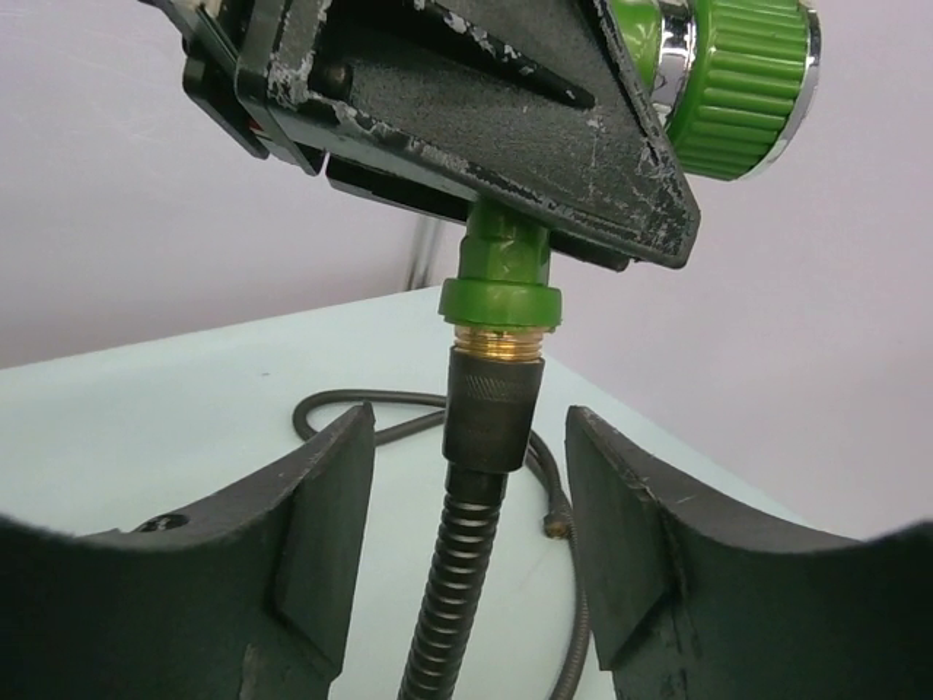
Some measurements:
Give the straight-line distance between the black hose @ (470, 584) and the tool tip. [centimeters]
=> Approximately 4.0 centimeters.
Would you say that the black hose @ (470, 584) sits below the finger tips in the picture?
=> Yes.
